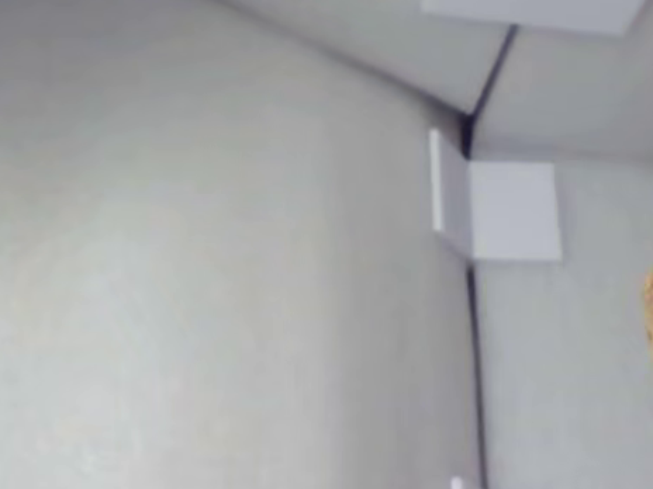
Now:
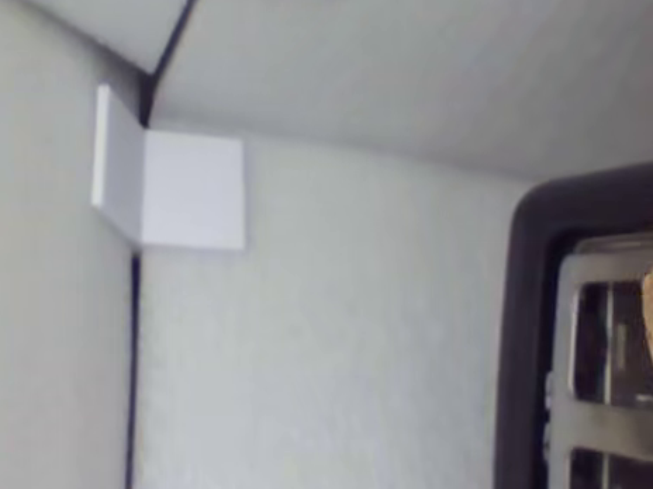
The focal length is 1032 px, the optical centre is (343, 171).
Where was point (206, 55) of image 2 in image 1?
[517, 96]
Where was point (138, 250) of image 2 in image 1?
[472, 265]
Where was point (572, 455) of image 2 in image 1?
out of view
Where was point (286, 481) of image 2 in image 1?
[616, 461]
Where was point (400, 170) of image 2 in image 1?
out of view
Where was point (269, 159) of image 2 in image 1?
[578, 178]
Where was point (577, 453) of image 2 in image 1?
out of view
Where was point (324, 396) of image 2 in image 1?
[645, 388]
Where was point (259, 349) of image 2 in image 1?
[582, 347]
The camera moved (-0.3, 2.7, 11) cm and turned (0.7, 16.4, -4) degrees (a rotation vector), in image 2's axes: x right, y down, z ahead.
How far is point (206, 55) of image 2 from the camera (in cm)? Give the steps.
In image 1: (517, 96)
Lens distortion: small
Without the rotation = (517, 96) rotated by (-0.7, -16.4, 4) degrees = (224, 111)
Parallax in y = 111 − 55 = 56 px
Pixels from centre = 111 − 171 = -60 px
Depth = (focal length × move down − pixels from centre × move ahead) ÷ parallax = (1032 × 2.7 − (-60) × 11) ÷ 56 = (2786.4 − (-660)) ÷ 56 = 3446.4 ÷ 56 = 61.5 cm
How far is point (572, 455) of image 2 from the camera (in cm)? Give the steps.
In image 1: out of view, so can't triangulate
Estimated depth ≈ 49.9 cm
